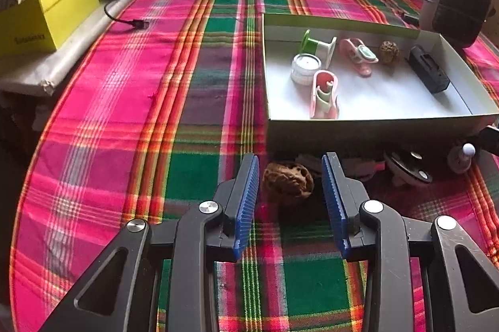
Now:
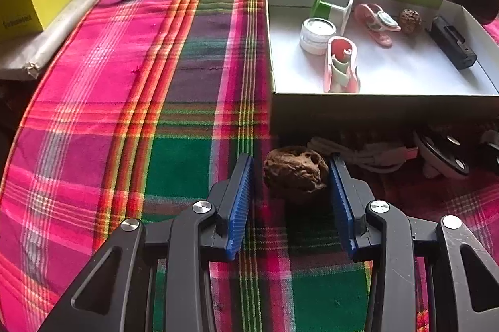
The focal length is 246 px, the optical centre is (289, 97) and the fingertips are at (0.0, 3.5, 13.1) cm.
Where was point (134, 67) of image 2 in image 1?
[150, 93]
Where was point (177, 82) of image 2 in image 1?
[189, 107]
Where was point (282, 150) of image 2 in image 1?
[278, 163]
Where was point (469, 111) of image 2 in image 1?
[440, 130]
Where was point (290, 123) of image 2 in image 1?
[281, 143]
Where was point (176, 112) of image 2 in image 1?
[189, 132]
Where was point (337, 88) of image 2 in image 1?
[320, 114]
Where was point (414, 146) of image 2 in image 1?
[382, 160]
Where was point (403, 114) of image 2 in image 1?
[376, 135]
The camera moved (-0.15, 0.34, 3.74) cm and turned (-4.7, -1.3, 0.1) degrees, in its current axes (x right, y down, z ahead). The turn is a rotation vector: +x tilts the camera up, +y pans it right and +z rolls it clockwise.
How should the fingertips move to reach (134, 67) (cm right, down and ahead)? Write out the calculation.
Same point in image 1: (150, 93)
Lens distortion: too large to triangulate
Depth by eye ≈ 16.3 cm
Right of the camera ≈ -12.1 cm
Down from the camera ≈ -2.3 cm
From the fingertips = (right, down, depth) − fingertips = (-12.1, -2.3, 16.3) − (0.0, 3.5, 13.1) = (-12.1, -5.8, 3.2) cm
Between the fingers? no
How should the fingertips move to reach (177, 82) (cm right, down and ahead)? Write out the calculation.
Same point in image 1: (189, 107)
Lens distortion: too large to triangulate
Depth by eye ≈ 15.9 cm
Right of the camera ≈ -7.8 cm
Down from the camera ≈ -1.1 cm
From the fingertips = (right, down, depth) − fingertips = (-7.8, -1.1, 15.9) − (0.0, 3.5, 13.1) = (-7.8, -4.6, 2.8) cm
Between the fingers? no
